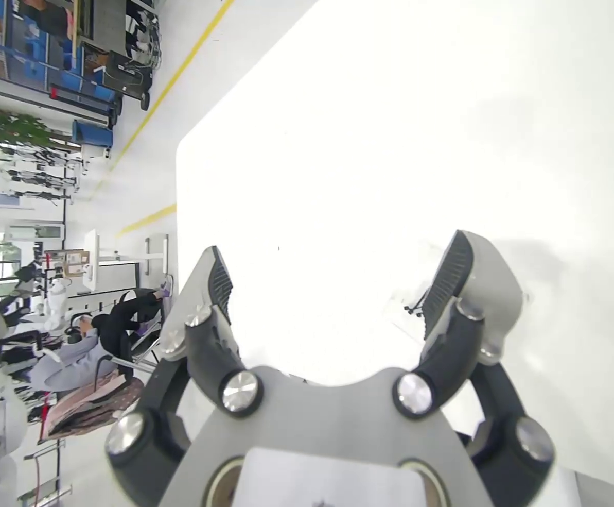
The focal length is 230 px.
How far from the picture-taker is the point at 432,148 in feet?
0.747

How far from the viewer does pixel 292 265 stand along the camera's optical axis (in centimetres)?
40.0

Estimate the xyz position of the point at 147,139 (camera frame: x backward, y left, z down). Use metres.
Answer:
(-3.133, 2.078, -1.523)

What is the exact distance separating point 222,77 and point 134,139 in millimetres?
2504

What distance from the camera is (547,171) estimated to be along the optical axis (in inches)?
6.53

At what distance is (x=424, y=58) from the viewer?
22.3 centimetres

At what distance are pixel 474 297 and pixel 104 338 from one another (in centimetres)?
291.4

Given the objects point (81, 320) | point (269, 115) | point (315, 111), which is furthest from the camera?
point (81, 320)

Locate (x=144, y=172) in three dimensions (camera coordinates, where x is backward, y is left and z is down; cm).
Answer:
(-330.1, 220.1, -113.7)

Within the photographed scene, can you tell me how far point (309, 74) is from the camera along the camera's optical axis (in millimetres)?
340

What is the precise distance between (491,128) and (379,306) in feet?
0.744

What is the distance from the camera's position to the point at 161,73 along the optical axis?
2.695 meters

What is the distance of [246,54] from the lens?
1.583 meters

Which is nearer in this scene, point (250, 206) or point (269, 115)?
point (269, 115)

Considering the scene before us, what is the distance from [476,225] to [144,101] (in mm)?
4235

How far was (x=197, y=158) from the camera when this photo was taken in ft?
2.096

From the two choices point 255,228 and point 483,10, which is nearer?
point 483,10

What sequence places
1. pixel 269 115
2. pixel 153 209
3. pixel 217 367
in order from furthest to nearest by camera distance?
pixel 153 209 > pixel 269 115 > pixel 217 367

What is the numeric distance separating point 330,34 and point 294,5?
1.474 meters

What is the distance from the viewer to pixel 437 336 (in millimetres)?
73

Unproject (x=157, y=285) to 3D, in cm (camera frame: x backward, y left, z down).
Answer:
(-309.4, 180.5, 36.0)

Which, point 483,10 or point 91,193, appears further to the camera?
point 91,193

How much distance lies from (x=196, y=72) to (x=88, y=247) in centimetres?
202.5
